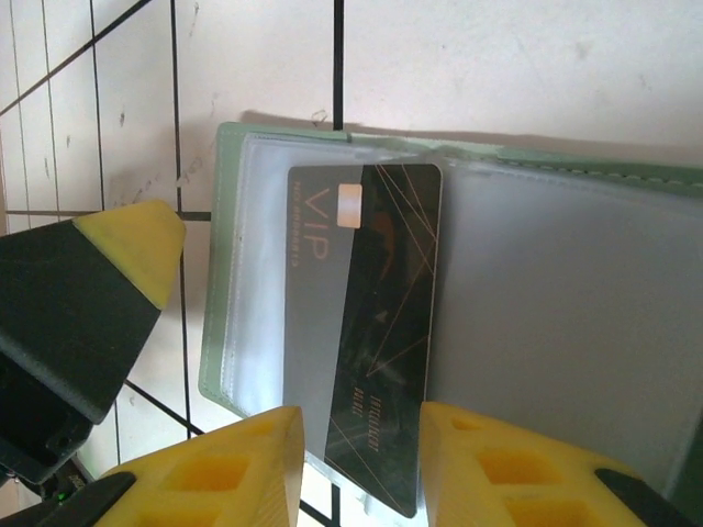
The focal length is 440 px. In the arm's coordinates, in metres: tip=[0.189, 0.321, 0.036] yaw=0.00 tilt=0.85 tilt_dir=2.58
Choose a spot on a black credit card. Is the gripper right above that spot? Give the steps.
Black credit card: pixel (385, 329)
Going straight down, the gripper lands at: (412, 404)
Offset right in the image ≈ -0.009 m
Offset up in the image ≈ 0.017 m
Image right, in the arm's axes = (cos(yaw), sin(yaw)) = (cos(0.00), sin(0.00)) = (1.000, 0.000)
Image up, in the arm's axes = (-sin(yaw), cos(yaw)) = (0.000, 1.000)
Move = offset right * image right + offset up * image up = -0.009 * (1.000, 0.000) + 0.017 * (0.000, 1.000) = (-0.009, 0.017) m
Target = tip + move = (0.189, 0.321) + (-0.009, 0.017) = (0.180, 0.338) m
Distance to move = sqrt((-0.009)^2 + 0.017^2) = 0.019 m
Lined up (within 0.02 m)? 0.019 < 0.02, so yes
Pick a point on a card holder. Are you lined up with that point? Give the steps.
Card holder: pixel (571, 286)
Going straight down, the gripper lands at: (412, 404)
Offset right in the image ≈ 0.035 m
Offset up in the image ≈ 0.030 m
Image right, in the arm's axes = (cos(yaw), sin(yaw)) = (cos(0.00), sin(0.00)) = (1.000, 0.000)
Image up, in the arm's axes = (-sin(yaw), cos(yaw)) = (0.000, 1.000)
Move = offset right * image right + offset up * image up = 0.035 * (1.000, 0.000) + 0.030 * (0.000, 1.000) = (0.035, 0.030) m
Target = tip + move = (0.189, 0.321) + (0.035, 0.030) = (0.224, 0.351) m
Distance to move = sqrt(0.035^2 + 0.030^2) = 0.046 m
Lined up (within 0.02 m)? 0.046 >= 0.02, so no
